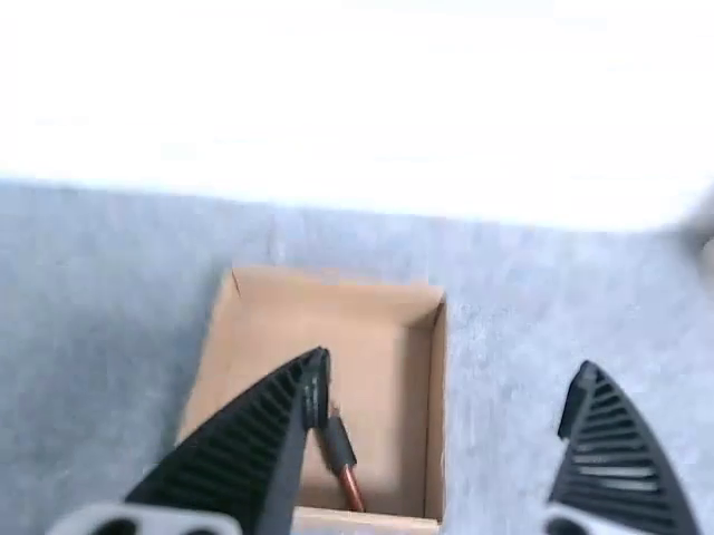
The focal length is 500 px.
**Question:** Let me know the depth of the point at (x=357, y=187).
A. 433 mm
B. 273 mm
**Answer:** A.

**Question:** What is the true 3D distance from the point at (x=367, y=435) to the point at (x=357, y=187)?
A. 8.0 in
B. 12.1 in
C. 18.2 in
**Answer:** A.

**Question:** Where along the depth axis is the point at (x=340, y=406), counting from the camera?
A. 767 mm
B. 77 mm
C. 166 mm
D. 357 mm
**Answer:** D.

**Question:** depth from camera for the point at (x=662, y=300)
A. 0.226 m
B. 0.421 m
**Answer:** B.

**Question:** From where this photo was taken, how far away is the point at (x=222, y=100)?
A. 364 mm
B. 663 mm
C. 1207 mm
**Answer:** A.

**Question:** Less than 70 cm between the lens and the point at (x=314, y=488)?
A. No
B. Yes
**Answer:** B.

